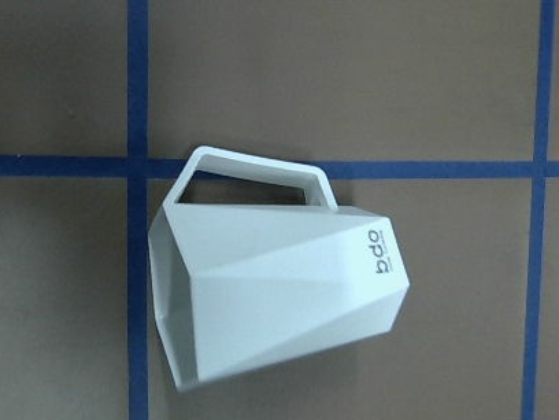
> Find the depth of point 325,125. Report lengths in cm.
34.2 centimeters
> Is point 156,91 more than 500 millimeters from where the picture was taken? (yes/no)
No
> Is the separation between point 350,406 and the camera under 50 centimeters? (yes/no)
Yes
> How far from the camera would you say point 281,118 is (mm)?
334 millimeters
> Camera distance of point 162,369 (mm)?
328 millimeters
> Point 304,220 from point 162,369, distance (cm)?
11.7 centimeters
